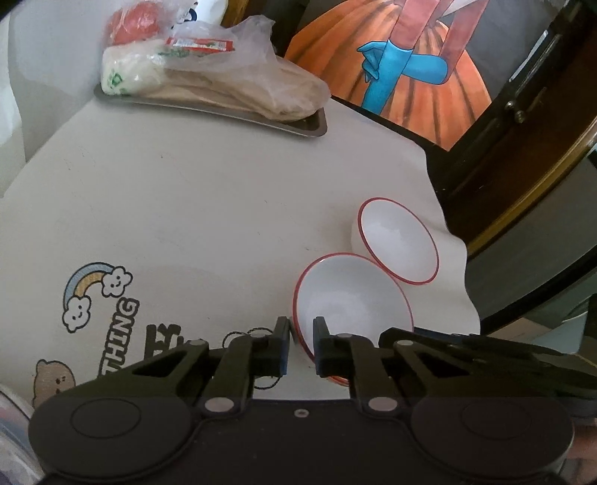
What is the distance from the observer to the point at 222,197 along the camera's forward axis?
225 mm

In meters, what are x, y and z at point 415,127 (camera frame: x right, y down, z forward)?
(0.347, -0.399, 0.734)

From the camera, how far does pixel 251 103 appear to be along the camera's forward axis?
0.916ft

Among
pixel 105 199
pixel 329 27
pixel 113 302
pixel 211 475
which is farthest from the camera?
pixel 329 27

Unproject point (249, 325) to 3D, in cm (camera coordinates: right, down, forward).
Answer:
(-3.4, 4.4, 17.7)

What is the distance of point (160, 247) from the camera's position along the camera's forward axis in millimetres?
181

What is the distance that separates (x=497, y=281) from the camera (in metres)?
0.704

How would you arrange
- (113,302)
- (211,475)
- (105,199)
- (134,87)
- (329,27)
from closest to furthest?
(211,475)
(113,302)
(105,199)
(134,87)
(329,27)

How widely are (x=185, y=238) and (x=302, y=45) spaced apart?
626mm

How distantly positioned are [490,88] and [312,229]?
2.646 ft

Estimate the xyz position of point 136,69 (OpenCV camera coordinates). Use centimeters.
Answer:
(-17.4, -19.8, 20.6)

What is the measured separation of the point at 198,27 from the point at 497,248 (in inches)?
37.01

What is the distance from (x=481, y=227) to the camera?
2.575 feet

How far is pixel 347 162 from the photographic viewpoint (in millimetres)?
328

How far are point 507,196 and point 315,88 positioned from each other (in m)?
0.734

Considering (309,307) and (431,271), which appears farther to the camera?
(431,271)

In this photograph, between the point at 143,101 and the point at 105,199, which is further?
the point at 143,101

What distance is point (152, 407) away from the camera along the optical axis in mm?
53

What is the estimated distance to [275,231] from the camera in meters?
0.227

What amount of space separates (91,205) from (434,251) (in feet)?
0.981

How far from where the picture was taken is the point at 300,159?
293 mm

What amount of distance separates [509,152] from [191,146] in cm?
93.2
